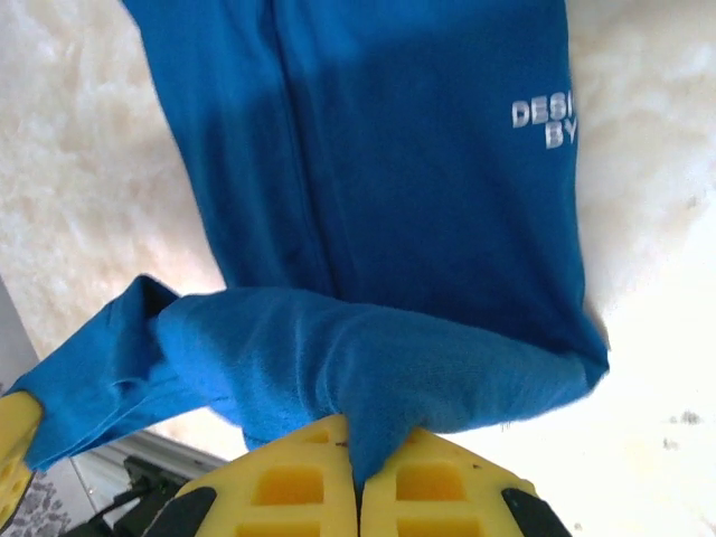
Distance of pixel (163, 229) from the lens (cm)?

33.9 cm

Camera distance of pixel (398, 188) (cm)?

21.3 cm

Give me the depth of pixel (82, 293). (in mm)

455 mm

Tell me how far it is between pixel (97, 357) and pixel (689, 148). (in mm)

249 mm

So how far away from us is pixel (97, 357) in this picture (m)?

0.192 m

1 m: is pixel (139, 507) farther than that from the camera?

no

